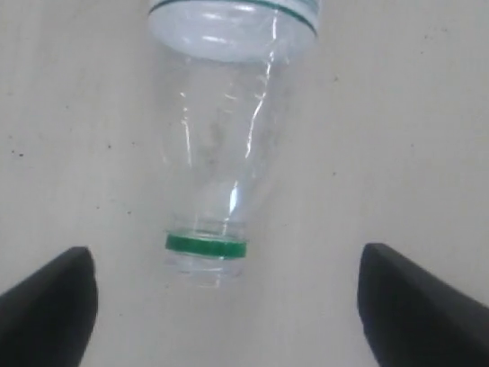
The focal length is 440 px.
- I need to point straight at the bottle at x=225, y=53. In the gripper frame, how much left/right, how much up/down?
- 0.3 centimeters left and 6.2 centimeters up
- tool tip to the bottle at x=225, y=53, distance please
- 13.0 centimeters
